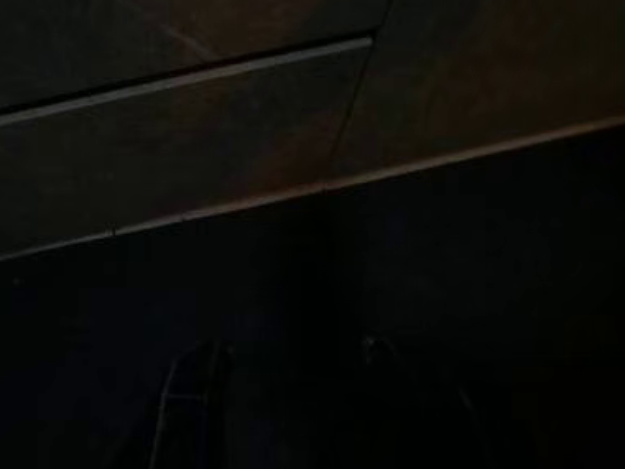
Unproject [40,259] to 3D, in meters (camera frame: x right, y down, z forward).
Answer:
(-0.234, 0.021, 0.554)

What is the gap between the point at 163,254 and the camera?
569mm

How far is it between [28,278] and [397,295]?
31.7cm

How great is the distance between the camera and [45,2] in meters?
0.251

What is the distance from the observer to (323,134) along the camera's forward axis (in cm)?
47.3

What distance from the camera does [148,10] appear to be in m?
0.273

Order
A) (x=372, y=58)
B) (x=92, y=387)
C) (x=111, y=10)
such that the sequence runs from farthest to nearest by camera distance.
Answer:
(x=92, y=387) → (x=372, y=58) → (x=111, y=10)

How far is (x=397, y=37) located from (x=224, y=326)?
0.295 meters

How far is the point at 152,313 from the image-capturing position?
55.4 centimetres

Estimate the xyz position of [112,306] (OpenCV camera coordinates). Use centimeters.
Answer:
(-17.0, 6.1, 55.2)

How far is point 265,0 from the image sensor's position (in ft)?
0.951

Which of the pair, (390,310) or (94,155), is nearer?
(94,155)

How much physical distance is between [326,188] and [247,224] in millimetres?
77

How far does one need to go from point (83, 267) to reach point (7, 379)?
0.112 m

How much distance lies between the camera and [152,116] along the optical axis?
0.363 metres

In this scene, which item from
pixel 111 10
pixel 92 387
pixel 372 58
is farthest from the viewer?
pixel 92 387

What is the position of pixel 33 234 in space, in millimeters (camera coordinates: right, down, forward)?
(-221, -1, 513)

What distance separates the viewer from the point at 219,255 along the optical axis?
0.575 m

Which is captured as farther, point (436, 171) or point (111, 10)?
point (436, 171)

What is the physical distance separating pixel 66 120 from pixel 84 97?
0.070 feet

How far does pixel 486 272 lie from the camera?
59.6 centimetres

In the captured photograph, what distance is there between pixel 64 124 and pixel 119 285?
24.0cm

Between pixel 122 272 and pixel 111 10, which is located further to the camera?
pixel 122 272
